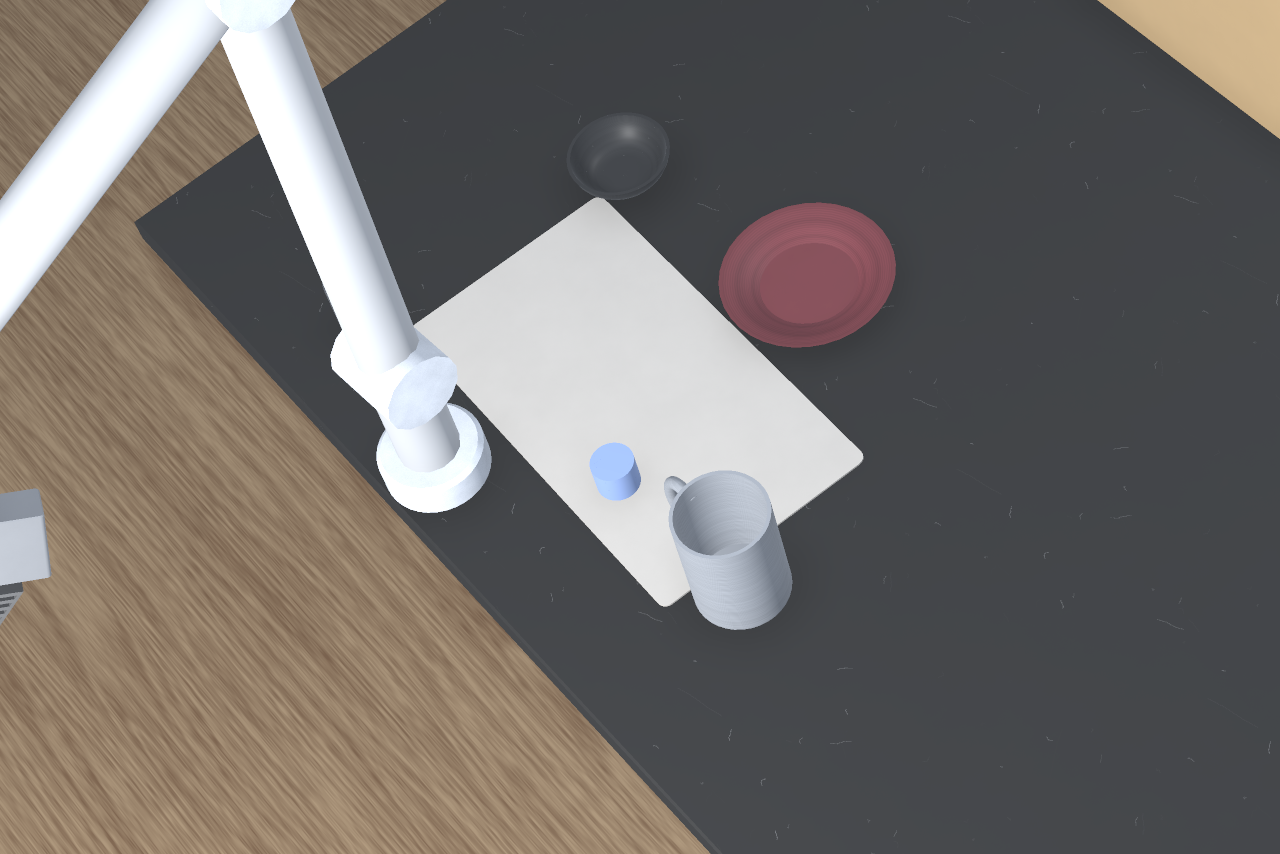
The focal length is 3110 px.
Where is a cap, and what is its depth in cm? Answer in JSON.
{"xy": [615, 471], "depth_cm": 245.9}
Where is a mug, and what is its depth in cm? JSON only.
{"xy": [724, 528], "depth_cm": 240.9}
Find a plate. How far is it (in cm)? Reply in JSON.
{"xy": [807, 275], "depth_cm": 256.1}
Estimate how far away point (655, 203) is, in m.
2.641
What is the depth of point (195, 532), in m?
3.350
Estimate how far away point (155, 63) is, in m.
2.026
